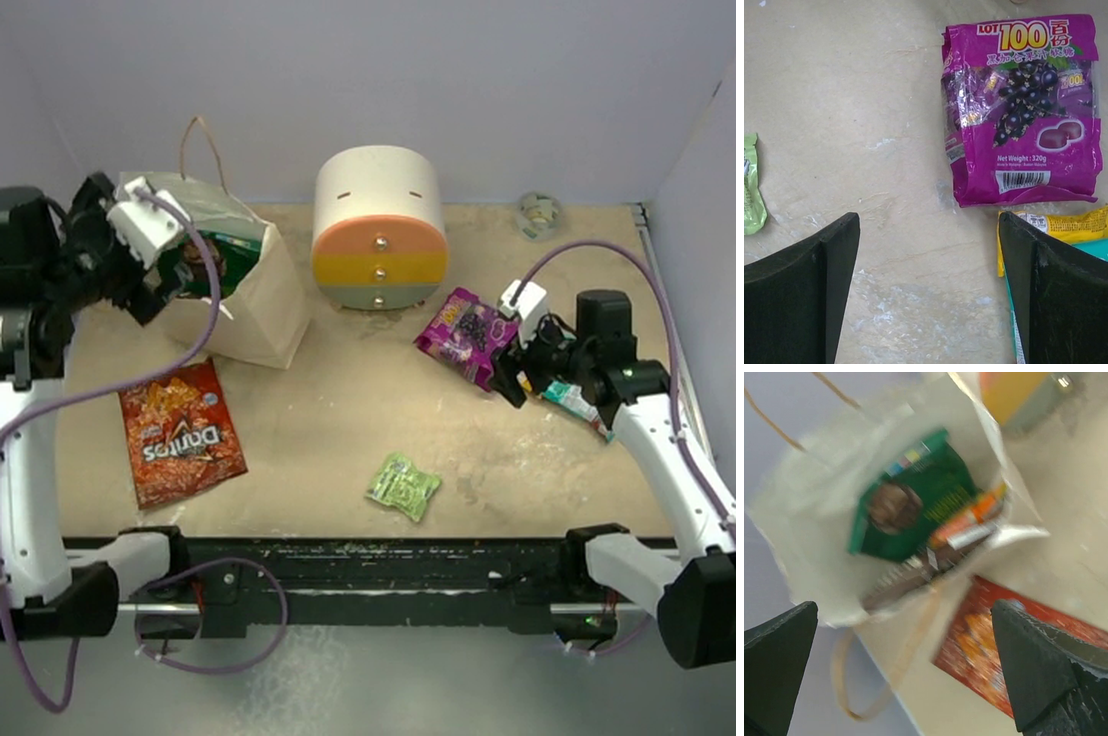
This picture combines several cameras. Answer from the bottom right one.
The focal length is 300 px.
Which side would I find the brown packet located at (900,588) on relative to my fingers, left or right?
left
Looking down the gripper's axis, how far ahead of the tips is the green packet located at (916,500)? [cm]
27 cm
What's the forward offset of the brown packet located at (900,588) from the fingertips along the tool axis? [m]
0.09 m
